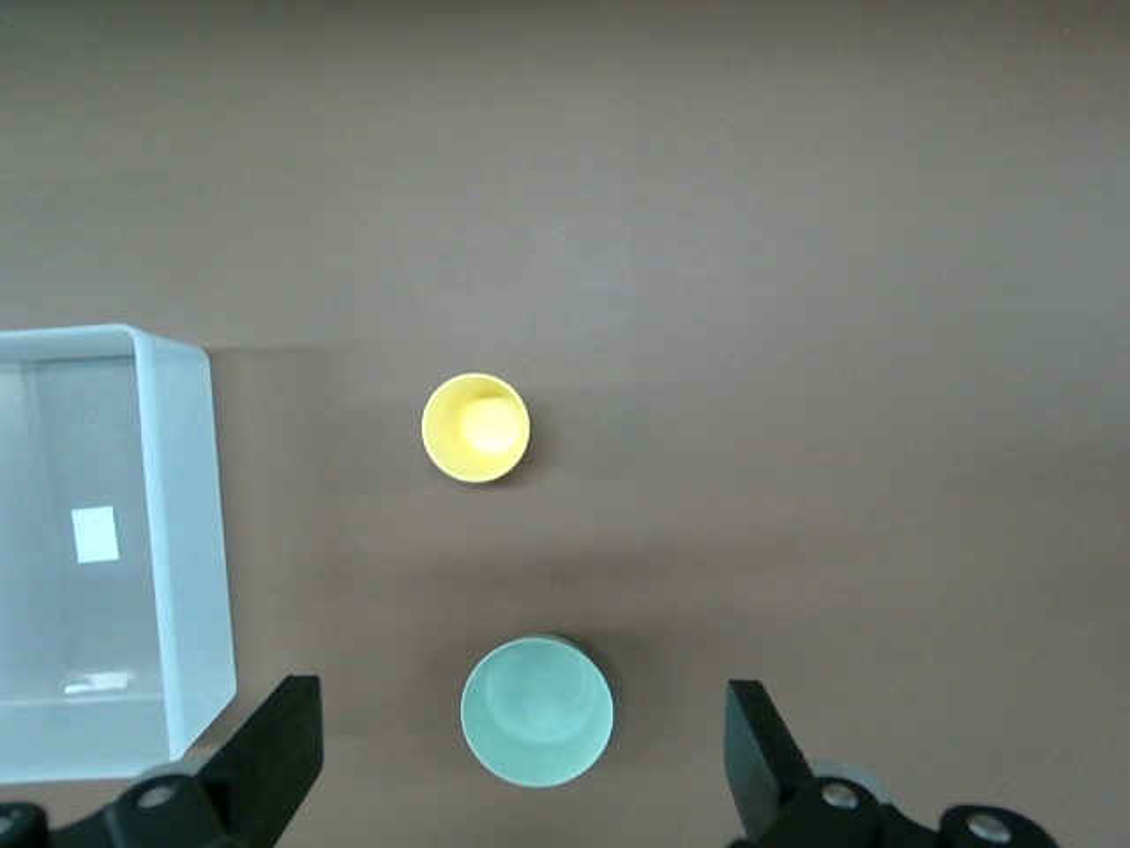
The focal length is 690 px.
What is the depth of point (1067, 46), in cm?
53.5
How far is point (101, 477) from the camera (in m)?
0.58
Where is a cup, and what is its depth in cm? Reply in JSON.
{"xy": [475, 428], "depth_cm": 56.3}
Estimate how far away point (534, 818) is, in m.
0.60
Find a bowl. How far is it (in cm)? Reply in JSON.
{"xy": [537, 711], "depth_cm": 58.3}
